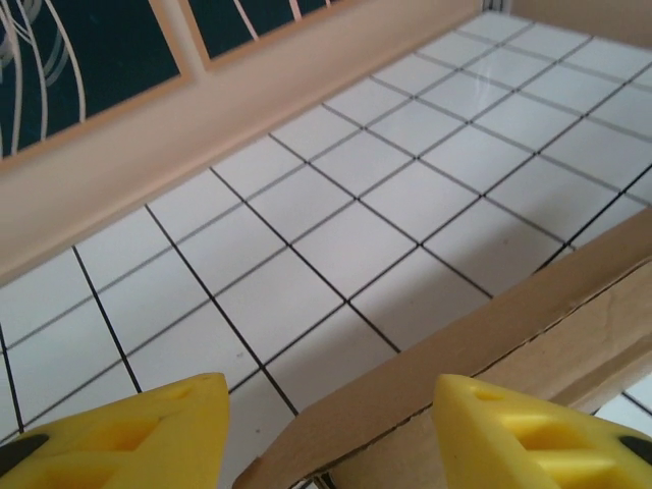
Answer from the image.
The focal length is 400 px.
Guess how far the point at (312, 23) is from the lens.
roughly 582 mm

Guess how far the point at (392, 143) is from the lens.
roughly 534 mm

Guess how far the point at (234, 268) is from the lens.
roughly 438 mm

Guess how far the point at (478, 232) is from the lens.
roughly 418 mm

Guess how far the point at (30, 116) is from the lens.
roughly 437 mm

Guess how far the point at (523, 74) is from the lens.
roughly 590 mm

